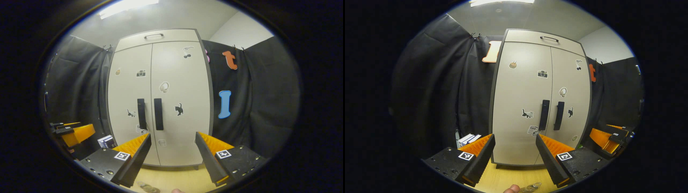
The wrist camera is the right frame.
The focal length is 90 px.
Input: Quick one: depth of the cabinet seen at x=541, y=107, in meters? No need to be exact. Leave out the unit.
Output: 0.35
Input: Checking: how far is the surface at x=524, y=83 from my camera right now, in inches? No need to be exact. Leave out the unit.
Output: 14
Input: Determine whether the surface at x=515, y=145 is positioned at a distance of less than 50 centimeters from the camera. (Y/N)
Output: Y.
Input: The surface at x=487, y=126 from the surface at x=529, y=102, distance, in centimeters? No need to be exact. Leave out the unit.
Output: 57
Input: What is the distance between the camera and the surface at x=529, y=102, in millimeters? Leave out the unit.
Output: 354
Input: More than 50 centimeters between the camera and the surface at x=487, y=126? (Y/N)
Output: Y.
